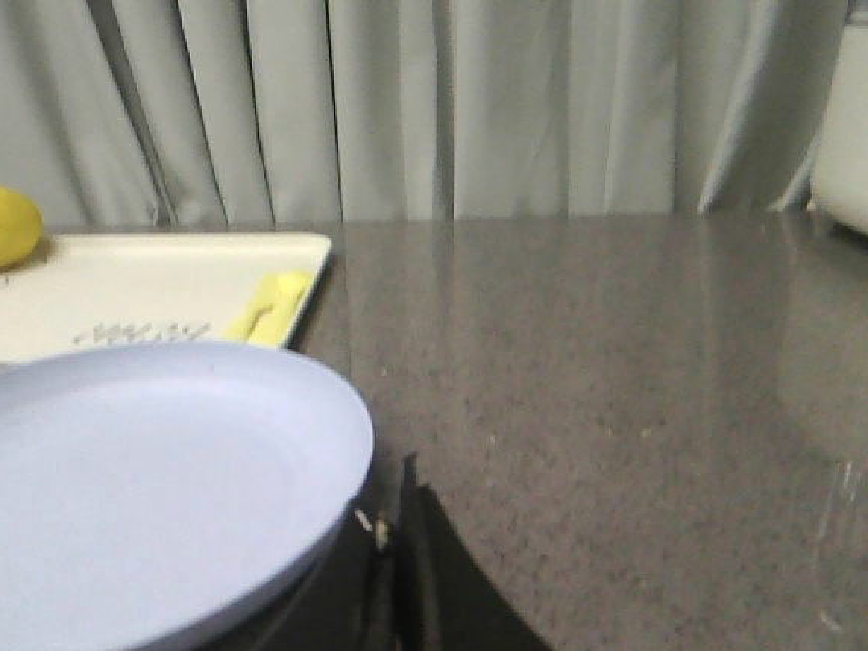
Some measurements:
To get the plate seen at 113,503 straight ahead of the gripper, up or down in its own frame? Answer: down
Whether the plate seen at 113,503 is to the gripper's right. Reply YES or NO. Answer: NO
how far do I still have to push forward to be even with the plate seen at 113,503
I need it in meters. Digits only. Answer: 0.184
